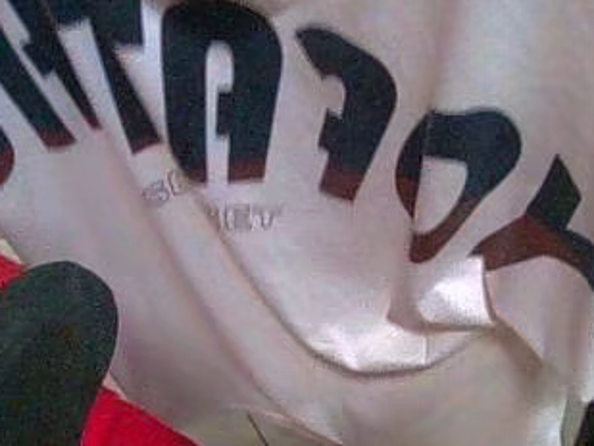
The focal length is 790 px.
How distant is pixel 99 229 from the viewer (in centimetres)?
49.6

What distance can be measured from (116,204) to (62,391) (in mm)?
407

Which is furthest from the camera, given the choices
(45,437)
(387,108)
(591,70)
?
(387,108)

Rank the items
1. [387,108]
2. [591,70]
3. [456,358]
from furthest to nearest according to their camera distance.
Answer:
[456,358]
[387,108]
[591,70]

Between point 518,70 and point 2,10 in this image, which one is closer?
point 518,70

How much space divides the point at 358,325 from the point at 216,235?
0.099 meters

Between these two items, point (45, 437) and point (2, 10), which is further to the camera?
point (2, 10)

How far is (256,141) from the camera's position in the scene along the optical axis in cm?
40.2

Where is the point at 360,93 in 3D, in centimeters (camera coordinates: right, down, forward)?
(2.8, -5.7, 35.4)

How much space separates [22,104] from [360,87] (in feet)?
0.677

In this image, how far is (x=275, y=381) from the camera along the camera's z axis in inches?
20.15

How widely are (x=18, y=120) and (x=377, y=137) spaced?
0.710ft

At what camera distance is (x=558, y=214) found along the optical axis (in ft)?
1.048

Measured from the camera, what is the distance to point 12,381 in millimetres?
72

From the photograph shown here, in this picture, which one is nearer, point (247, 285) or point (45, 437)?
point (45, 437)

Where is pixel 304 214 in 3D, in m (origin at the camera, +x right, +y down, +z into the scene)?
(0.004, -0.004, 0.426)

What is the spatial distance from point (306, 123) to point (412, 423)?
217 mm

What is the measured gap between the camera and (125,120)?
429 mm

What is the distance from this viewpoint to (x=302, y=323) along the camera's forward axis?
46.7cm

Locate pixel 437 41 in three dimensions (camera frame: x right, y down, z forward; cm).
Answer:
(5.4, -7.0, 30.6)

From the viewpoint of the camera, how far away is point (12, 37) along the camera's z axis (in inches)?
16.35

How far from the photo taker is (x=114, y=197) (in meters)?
0.477

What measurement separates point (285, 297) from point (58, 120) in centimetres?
16.5
